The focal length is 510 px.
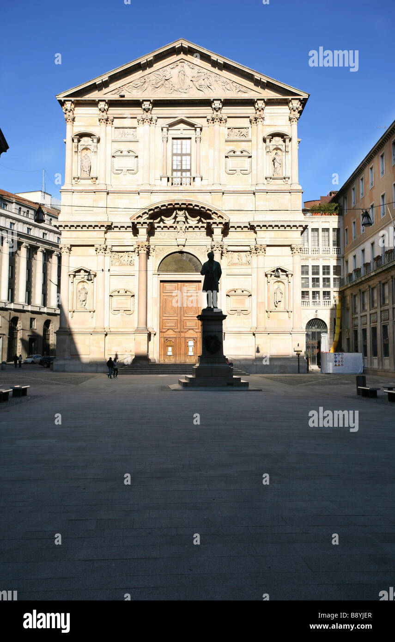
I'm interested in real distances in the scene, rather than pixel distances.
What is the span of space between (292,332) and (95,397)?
848 inches

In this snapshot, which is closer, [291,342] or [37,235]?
[291,342]

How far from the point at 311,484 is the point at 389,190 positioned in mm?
37082

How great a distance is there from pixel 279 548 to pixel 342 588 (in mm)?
862

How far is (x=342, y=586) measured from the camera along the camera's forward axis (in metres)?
3.93

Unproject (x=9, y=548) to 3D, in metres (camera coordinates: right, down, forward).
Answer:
(-1.72, 2.07, 4.66)

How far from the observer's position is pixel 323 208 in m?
57.4

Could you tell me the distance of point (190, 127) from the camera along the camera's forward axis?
3894cm

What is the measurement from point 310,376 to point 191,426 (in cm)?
2339

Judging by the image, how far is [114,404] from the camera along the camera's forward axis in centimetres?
1589

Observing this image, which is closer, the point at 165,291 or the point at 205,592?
the point at 205,592

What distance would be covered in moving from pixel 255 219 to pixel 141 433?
2925 cm

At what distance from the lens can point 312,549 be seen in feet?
15.2

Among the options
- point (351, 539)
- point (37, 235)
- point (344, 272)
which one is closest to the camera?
point (351, 539)

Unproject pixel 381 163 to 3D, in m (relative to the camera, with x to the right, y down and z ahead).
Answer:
(14.91, -12.76, 41.31)

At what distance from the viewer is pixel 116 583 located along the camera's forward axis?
395 cm

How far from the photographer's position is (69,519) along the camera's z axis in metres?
5.42

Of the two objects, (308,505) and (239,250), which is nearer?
(308,505)

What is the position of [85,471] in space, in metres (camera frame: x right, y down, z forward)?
(-1.65, 2.21, 7.49)

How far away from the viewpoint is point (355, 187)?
162 ft

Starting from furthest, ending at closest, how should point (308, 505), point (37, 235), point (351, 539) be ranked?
point (37, 235) > point (308, 505) > point (351, 539)

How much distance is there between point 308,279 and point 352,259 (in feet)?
24.3

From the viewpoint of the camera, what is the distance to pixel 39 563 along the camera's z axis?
4.33m
